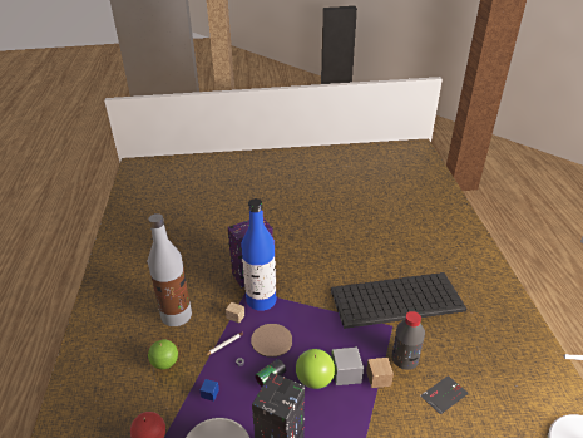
the bottle at (258,261) depth value: 1170 millimetres
the card at (444,394) depth value: 1084 millimetres
the keyboard at (395,299) depth value: 1275 millimetres
